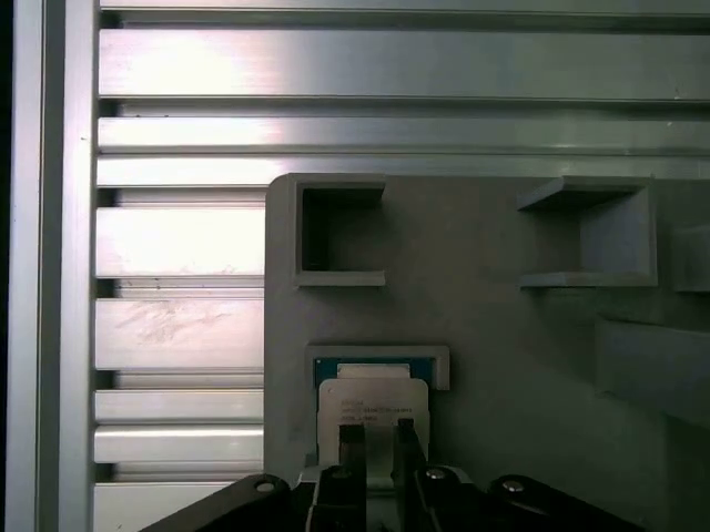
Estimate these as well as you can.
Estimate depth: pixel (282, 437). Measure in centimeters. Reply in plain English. Around 18.3 centimetres.
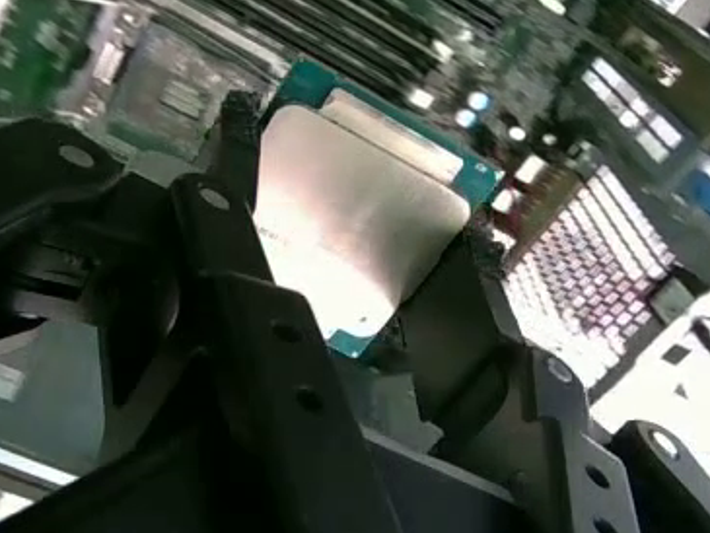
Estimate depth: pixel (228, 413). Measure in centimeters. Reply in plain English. Around 7.7 centimetres.
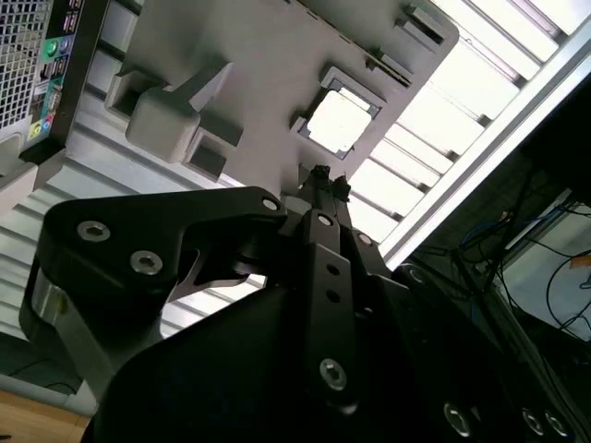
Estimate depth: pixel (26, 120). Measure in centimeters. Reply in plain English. Around 27.1 centimetres.
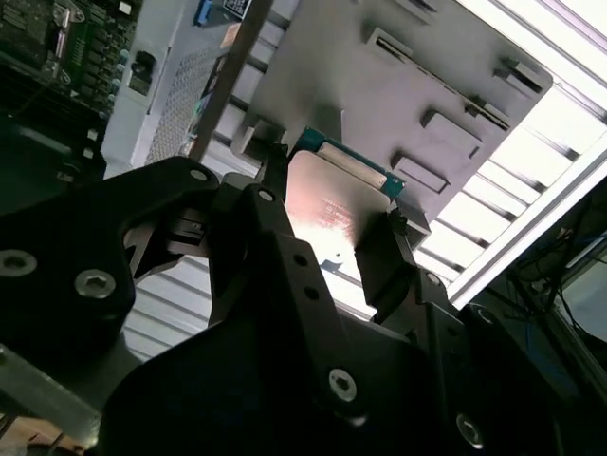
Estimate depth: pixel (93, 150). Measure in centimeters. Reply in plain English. Around 34.9 centimetres.
